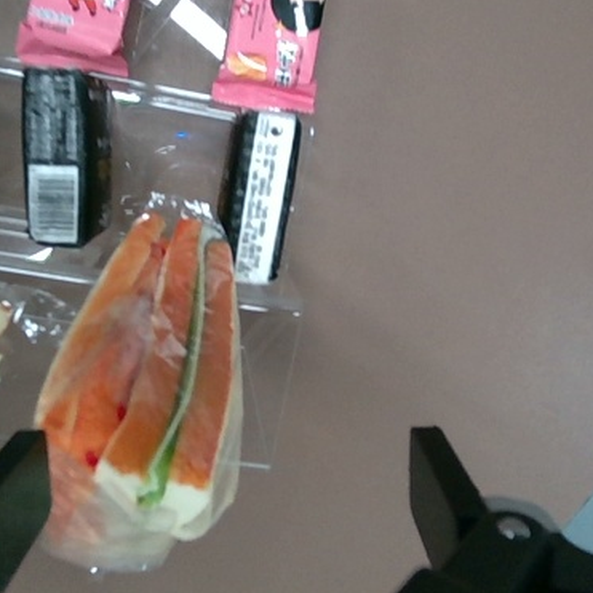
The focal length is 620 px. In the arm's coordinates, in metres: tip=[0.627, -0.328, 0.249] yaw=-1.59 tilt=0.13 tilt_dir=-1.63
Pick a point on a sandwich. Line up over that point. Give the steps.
Sandwich: pixel (155, 381)
Going straight down, the gripper lands at: (231, 407)
Error right in the picture ≈ -0.021 m
Error up in the picture ≈ 0.007 m
Picture right, in the arm's axes = (cos(yaw), sin(yaw)) = (cos(-1.59), sin(-1.59)) = (-0.019, -1.000)
Picture up, in the arm's axes = (-sin(yaw), cos(yaw)) = (1.000, -0.019)
Move = error right · picture right + error up · picture up = -0.021 · (-0.019, -1.000) + 0.007 · (1.000, -0.019) = (0.007, 0.021) m
New position = tip + move = (0.627, -0.328) + (0.007, 0.021) = (0.634, -0.307) m
Distance to move = √(0.007² + 0.021²) = 0.022 m
Lined up before moving (within 0.02 m)? 0.022 ≥ 0.02, so no
